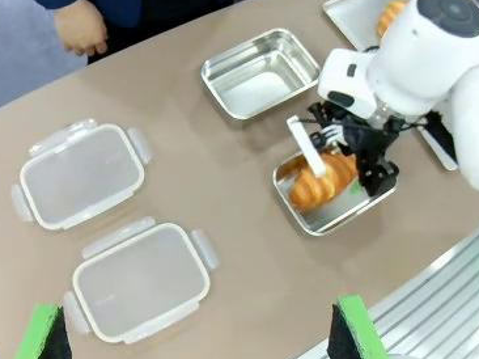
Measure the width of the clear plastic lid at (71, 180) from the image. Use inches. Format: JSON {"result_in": 7.6}
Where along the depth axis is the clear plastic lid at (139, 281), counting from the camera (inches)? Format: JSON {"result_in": 27.3}
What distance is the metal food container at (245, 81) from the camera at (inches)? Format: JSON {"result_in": 32.5}
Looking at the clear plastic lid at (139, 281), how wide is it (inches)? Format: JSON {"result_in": 7.7}
